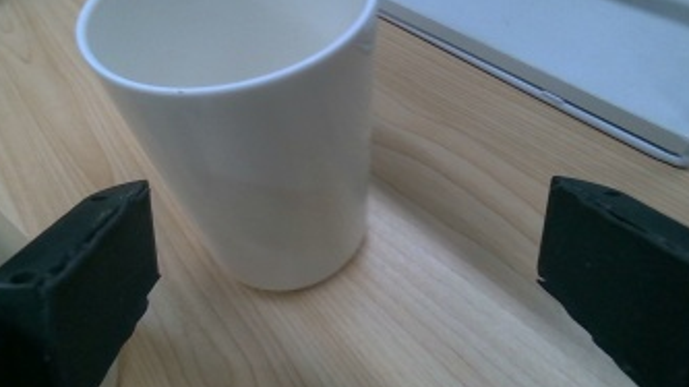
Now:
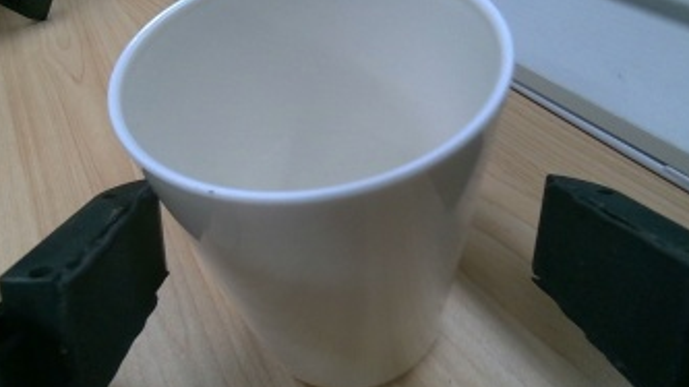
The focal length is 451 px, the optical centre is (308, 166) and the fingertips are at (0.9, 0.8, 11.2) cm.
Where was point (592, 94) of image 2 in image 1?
[482, 36]
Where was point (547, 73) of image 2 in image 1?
[442, 20]
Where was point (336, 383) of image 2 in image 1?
[288, 284]
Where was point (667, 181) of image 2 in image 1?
[543, 102]
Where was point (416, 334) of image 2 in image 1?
[347, 231]
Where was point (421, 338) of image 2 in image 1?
[351, 234]
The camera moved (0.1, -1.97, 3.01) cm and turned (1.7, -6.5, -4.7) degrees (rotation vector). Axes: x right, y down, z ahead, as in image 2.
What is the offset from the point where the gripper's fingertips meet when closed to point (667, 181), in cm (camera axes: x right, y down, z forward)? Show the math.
Match in image 1: (543, 102)
Lens distortion: small
Without the rotation = (543, 102) rotated by (-1.7, 6.5, 4.7) degrees = (616, 135)
Disparity in x = 616 − 667 = -51 px
Pixels from centre = 616 − 308 = 308 px
Depth = (focal length × move right − pixels from centre × move ahead) / disparity = (451 × 0.1 − 308 × 3.01) / (-51) = (45.1 − 927.08) / (-51) = -881.98 / (-51) = 17.3 cm
Right of the camera = (x − centre x) × depth / focal length = (667 − 308) × 17.3 / 451 = 13.8 cm
Down from the camera = (y − centre y) × depth / focal length = (181 − 166) × 17.3 / 451 = 0.6 cm
Offset = (right, down, depth) − fingertips = (13.8, 0.6, 17.3) − (0.9, 0.8, 11.2) = (12.9, -0.2, 6.1) cm
Would closing now pinch that exact spot? no
